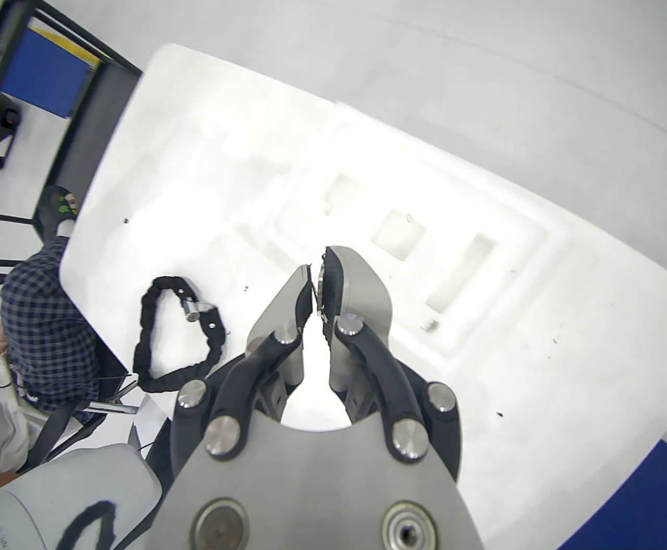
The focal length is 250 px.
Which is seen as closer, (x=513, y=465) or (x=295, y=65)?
(x=513, y=465)

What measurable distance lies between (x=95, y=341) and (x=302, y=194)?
0.768 meters

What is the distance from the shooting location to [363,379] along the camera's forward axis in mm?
79

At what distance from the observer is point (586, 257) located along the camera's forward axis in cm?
26.3

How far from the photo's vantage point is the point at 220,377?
7.9 cm

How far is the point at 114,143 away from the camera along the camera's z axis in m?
0.513

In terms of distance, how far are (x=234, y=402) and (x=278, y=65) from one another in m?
1.404

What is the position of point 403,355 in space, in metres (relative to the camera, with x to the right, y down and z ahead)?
(0.104, 0.122, 0.326)

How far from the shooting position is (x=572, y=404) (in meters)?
0.262

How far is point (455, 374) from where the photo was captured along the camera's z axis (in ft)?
1.000

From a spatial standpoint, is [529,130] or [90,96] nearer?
[529,130]

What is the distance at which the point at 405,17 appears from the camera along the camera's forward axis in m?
0.936

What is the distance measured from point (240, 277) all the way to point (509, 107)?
3.442ft

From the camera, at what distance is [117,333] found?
483 mm

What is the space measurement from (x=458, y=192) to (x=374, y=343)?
0.872 ft

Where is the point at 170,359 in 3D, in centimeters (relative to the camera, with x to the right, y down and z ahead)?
(-28.1, 17.3, 44.0)

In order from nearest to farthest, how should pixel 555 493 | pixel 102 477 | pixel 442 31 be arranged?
pixel 555 493 → pixel 102 477 → pixel 442 31

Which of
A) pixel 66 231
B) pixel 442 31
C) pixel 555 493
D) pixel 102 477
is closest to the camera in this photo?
pixel 555 493

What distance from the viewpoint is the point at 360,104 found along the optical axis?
973mm

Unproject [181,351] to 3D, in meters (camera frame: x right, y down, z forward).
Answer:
(-0.256, 0.156, 0.434)

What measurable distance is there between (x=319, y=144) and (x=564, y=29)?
1.190 meters

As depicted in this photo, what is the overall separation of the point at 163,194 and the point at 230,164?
0.157 m

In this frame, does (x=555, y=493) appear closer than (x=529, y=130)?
Yes
